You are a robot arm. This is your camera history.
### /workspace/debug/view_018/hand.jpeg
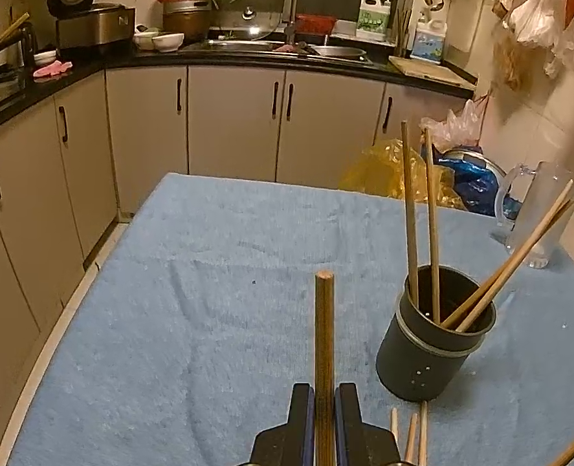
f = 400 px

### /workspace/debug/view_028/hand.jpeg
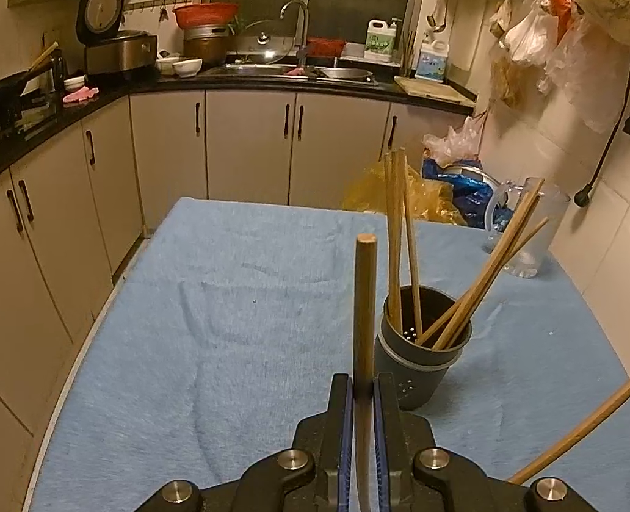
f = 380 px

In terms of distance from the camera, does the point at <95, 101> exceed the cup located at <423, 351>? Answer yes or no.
Yes.
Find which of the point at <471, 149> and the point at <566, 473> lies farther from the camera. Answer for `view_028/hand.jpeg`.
The point at <471, 149>.
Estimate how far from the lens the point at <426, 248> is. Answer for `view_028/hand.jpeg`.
About 0.59 m.
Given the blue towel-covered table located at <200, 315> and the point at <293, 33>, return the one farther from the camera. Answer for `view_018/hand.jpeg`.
The point at <293, 33>.
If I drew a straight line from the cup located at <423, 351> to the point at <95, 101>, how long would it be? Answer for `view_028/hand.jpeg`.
About 1.39 m.
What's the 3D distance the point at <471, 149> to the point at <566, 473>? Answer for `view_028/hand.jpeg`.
About 1.15 m.
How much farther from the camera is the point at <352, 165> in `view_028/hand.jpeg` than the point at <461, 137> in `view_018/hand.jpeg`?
0.33 m.
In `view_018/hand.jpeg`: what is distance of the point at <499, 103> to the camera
About 1.12 m.
